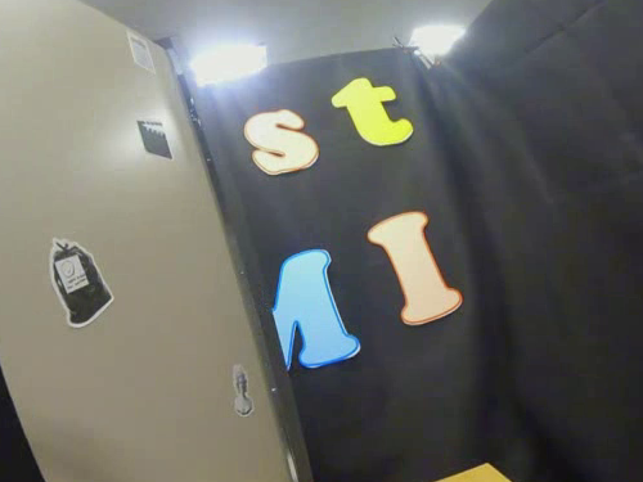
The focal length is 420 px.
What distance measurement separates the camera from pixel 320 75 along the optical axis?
48.11 inches

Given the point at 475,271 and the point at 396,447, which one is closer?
the point at 396,447

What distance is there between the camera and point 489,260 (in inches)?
41.16

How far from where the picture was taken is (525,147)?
94.3 centimetres

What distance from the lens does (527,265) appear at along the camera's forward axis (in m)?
0.96

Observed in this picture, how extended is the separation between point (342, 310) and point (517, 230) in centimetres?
52.4

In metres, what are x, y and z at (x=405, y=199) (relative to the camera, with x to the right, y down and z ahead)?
(0.232, -0.130, 1.099)

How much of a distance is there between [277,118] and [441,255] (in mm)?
632

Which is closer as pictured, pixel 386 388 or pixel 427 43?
pixel 386 388

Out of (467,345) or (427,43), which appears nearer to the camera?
(467,345)

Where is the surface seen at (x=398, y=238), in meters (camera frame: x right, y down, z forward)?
(0.200, -0.013, 1.057)

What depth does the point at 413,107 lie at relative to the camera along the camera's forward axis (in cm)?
120.9

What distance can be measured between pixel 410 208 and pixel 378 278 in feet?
0.78

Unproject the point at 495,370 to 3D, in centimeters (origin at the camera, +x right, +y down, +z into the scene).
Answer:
(48.0, 34.5, 96.2)

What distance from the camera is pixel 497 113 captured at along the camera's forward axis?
1.01 metres

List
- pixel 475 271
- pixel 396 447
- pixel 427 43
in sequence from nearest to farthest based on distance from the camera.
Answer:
1. pixel 396 447
2. pixel 475 271
3. pixel 427 43

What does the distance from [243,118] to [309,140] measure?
216mm

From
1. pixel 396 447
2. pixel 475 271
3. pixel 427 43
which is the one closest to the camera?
pixel 396 447

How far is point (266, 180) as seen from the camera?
111.1 cm

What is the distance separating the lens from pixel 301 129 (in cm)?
116.4

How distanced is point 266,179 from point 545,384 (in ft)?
3.13

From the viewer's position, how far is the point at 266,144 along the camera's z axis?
1154mm

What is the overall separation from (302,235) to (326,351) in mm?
333
